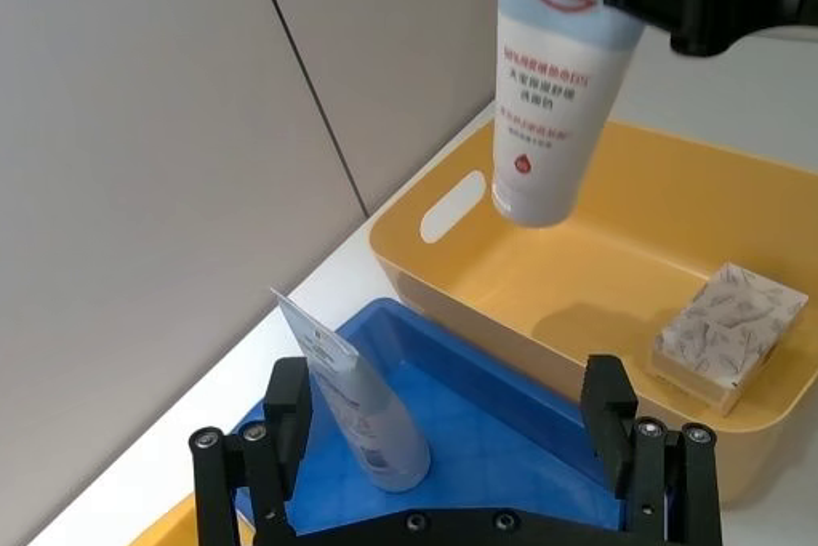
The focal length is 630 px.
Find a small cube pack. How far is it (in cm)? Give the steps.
Pixel: (729, 333)
Edges: (681, 388), (763, 277)
Span in the image = √((763 - 681)² + (388 - 277)²) = 138 px
Real span ≈ 9.9 cm
Distance = focal length × real span / span in the image = 630 × 9.9 / 138 = 45.2 cm
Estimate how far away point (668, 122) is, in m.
0.698
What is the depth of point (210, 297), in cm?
55.1
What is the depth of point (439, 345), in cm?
45.0
